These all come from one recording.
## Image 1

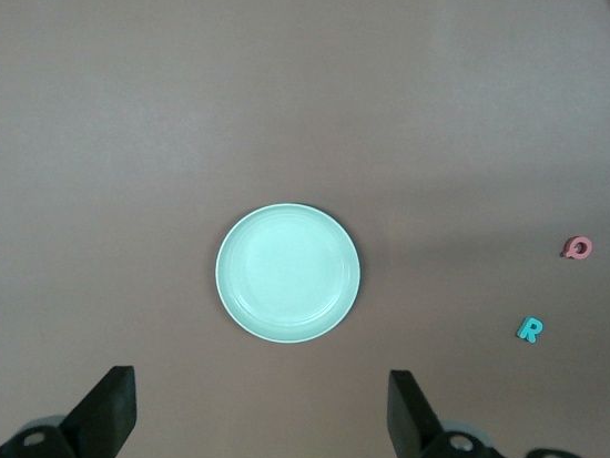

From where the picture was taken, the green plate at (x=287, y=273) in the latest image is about 24.2 inches away.
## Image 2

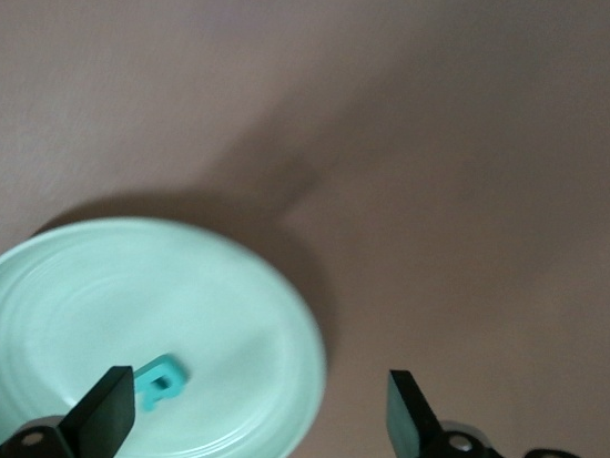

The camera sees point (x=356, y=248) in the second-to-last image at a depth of 24.3 inches.
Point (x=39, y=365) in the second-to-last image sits 24.7 inches from the camera.
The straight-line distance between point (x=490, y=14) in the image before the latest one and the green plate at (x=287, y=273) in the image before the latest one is 17.4 inches.
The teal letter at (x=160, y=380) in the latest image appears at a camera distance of 9.9 inches.
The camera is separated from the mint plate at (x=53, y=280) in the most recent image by 8.8 inches.
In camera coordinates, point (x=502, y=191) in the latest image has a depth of 9.8 inches.
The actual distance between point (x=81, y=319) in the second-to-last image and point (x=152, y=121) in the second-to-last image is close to 12.2 inches.
